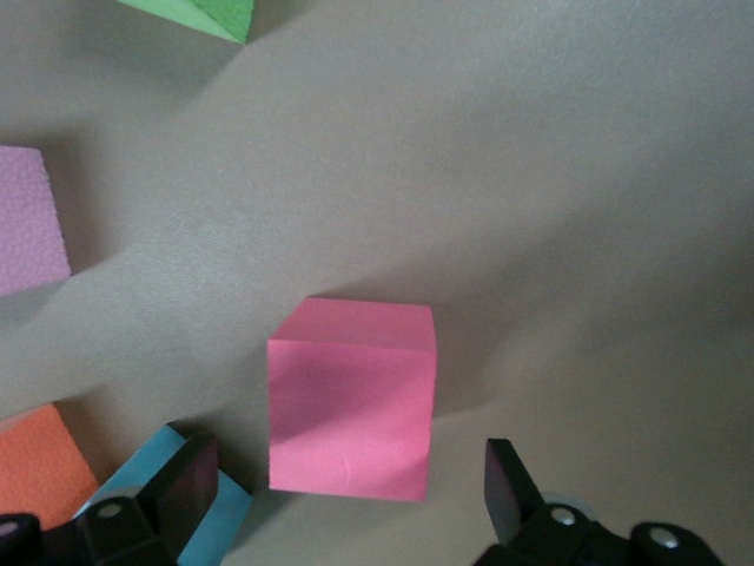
For a student exercise: find the displacement, in the gripper frame, from the fingertips to the orange block at (x=48, y=480). (Unit: centimeters) Leave out the unit. Count left and down and forward as positive.
Answer: (15.6, 4.0, 6.0)
What's the range from the camera to the pink block at (x=351, y=362)? (Unit: centimeters) Leave out the unit.
Answer: 16.0
Vertical misalignment, gripper frame, to the pink block at (x=351, y=362): how much and which way? (Unit: centimeters) Leave out the unit. Count down as positive.
Answer: -3.7
